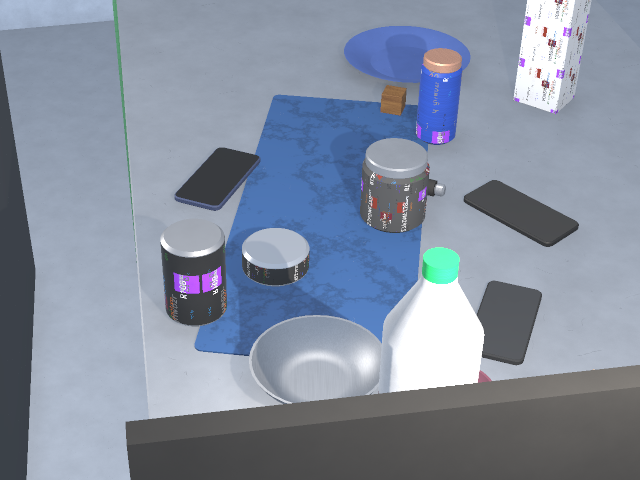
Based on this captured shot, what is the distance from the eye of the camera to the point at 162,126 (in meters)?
1.699

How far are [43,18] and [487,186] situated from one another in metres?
2.641

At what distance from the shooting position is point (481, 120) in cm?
173.6

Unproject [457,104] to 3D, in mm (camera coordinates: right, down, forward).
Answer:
(203, -200, 1639)

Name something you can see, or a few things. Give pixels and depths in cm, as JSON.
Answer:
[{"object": "jar", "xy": [439, 96], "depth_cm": 161.3}, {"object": "phone", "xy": [217, 179], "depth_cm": 156.2}]

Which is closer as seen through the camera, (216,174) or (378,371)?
(378,371)

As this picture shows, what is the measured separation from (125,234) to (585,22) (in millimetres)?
1494

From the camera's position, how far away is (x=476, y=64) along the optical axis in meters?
1.891

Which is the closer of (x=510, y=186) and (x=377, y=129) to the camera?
(x=510, y=186)

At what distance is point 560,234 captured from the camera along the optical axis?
1476 millimetres

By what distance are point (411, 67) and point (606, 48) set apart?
0.363 meters

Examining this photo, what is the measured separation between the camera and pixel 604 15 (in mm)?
2065

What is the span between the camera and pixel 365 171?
1451 mm

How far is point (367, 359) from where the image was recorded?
4.104 feet

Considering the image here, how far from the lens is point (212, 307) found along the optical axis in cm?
130.4

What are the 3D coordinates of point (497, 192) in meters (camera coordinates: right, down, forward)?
(0.249, -0.067, 1.555)

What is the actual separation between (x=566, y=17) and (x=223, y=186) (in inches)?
22.79

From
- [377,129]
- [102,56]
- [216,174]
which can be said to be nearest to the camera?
[216,174]
